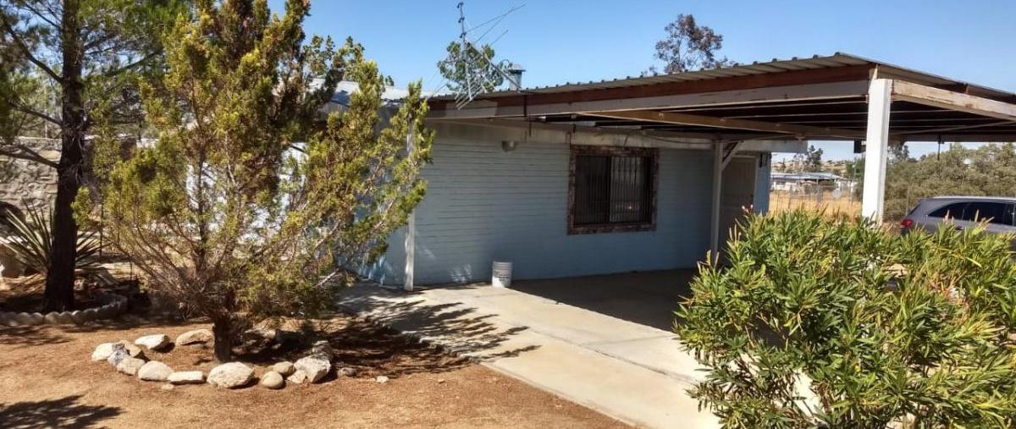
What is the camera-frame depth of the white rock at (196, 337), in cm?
676.2
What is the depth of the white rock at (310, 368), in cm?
575.0
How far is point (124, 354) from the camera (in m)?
5.996
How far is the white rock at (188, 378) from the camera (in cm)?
550.8
